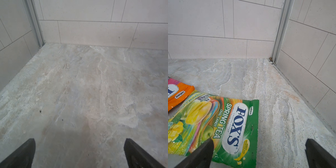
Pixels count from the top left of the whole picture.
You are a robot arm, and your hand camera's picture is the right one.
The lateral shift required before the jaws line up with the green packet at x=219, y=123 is 2.9in to the left.
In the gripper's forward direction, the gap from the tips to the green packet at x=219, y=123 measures 3.0in.
